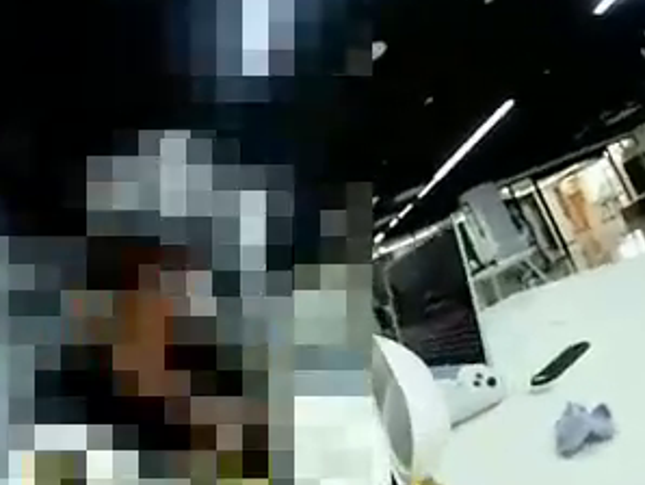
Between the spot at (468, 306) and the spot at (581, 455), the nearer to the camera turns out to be the spot at (581, 455).
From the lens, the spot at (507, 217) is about 493.2 cm away.
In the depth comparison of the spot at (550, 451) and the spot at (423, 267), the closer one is the spot at (550, 451).
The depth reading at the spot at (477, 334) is 63.6 cm.
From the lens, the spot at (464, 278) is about 65.6 cm away.
